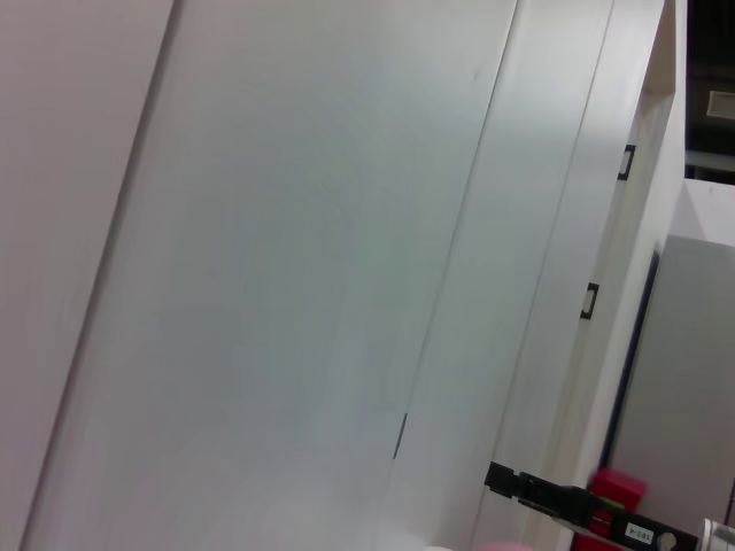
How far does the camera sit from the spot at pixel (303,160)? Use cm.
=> 40.2 cm
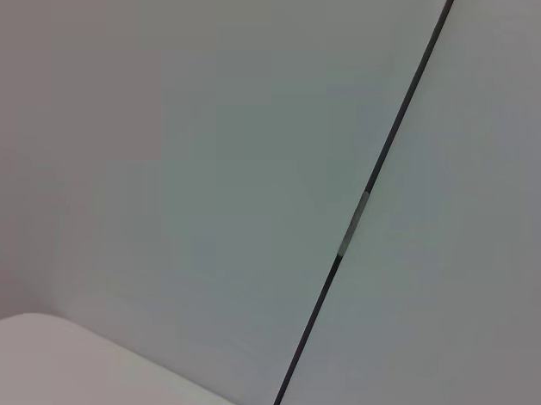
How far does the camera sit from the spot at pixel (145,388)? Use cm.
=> 33.6 cm
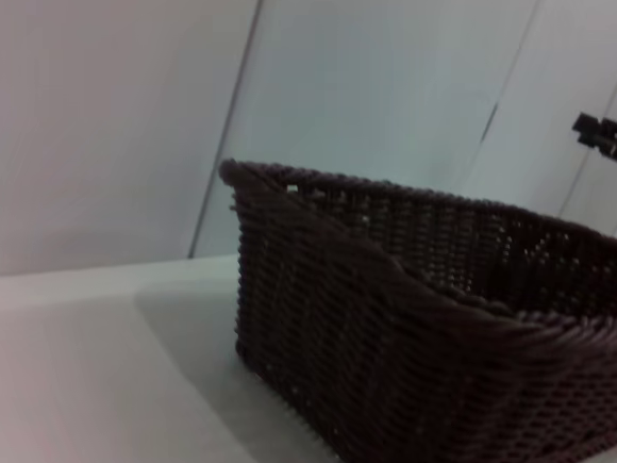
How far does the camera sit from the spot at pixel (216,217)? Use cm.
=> 48.8 cm
